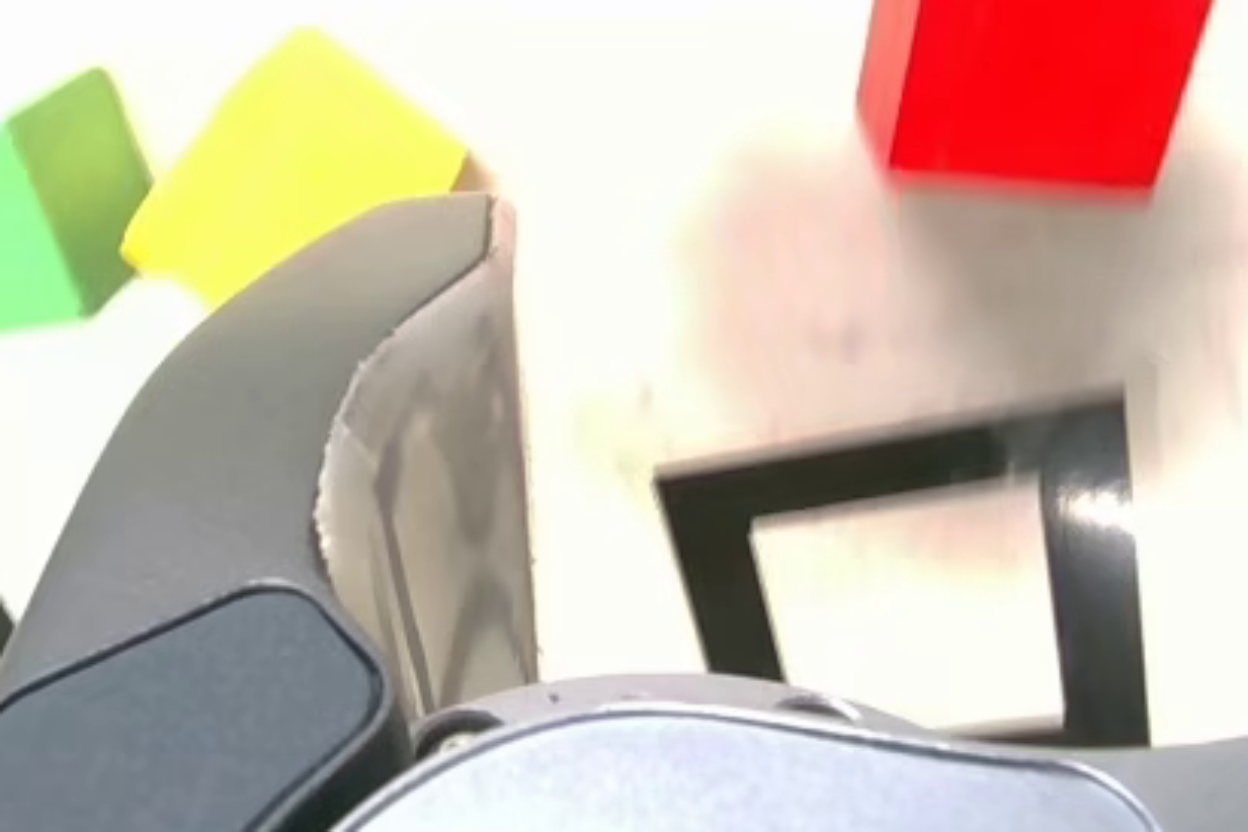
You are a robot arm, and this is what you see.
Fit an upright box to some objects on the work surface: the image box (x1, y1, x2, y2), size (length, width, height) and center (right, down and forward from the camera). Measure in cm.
1. yellow cube: [121, 30, 465, 307], [4.4, 3.9, 4.1], [-5.7, -4.3, 21.0] cm

